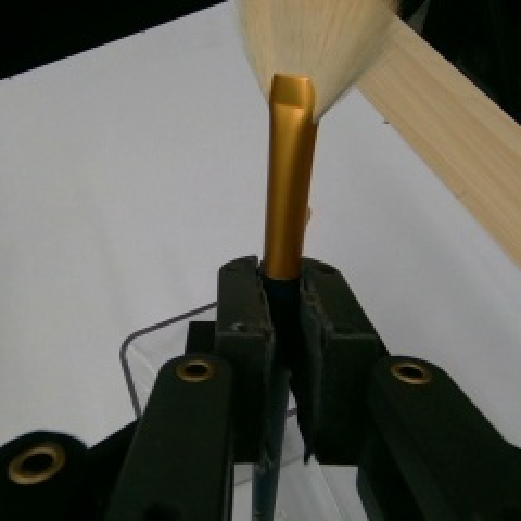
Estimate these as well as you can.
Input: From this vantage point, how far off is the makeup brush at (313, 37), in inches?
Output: 3.1in
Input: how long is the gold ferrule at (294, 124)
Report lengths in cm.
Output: 3.7cm
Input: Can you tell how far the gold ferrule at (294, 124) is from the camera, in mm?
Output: 81mm
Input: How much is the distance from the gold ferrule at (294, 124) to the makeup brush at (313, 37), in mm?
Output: 14mm
